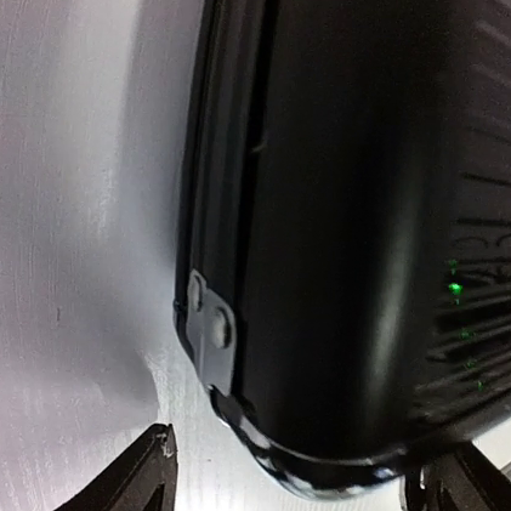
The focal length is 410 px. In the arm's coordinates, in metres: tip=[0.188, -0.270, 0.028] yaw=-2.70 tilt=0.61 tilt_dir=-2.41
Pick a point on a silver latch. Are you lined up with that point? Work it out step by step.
Silver latch: at (211, 329)
Spot straight below the gripper: (250, 395)
Offset right in the picture ~ -0.023 m
Offset up in the picture ~ 0.046 m
Picture right, in the arm's axes = (cos(yaw), sin(yaw)) = (cos(-2.70), sin(-2.70)) = (-0.904, -0.427)
Picture up, in the arm's axes = (-sin(yaw), cos(yaw)) = (0.427, -0.904)
Move = offset right * picture right + offset up * picture up = -0.023 * (-0.904, -0.427) + 0.046 * (0.427, -0.904) = (0.040, -0.032) m
Target = tip + move = (0.188, -0.270) + (0.040, -0.032) = (0.228, -0.302) m
Distance to move = sqrt(0.040**2 + (-0.032)**2) = 0.051 m
Lined up (within 0.02 m)? 0.051 >= 0.02, so no
